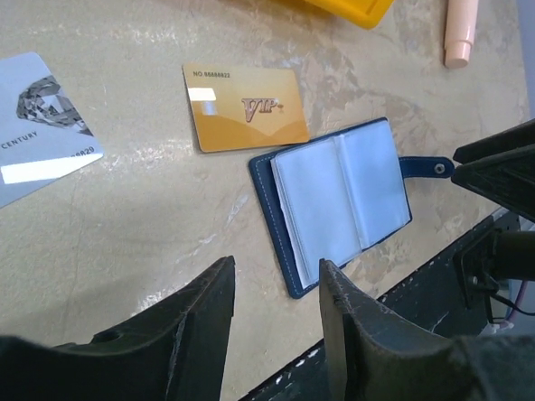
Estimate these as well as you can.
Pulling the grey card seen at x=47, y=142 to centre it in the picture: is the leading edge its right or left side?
right
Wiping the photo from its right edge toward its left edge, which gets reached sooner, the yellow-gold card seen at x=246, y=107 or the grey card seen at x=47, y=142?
the yellow-gold card
